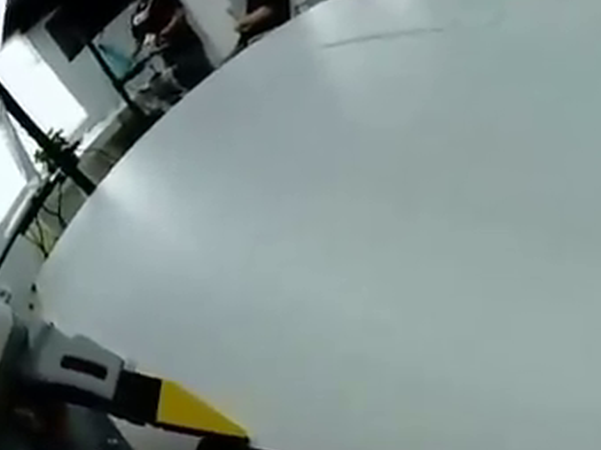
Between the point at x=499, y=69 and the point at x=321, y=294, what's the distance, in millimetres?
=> Straight line: 276 millimetres.
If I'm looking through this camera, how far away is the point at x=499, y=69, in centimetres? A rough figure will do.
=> 31 centimetres from the camera.
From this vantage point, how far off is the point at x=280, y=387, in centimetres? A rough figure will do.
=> The depth is 18 centimetres.
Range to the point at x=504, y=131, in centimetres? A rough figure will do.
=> The point at x=504, y=131 sits about 23 centimetres away.
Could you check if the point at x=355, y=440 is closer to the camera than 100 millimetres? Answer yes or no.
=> No.
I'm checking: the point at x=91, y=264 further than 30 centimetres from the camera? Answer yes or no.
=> Yes.
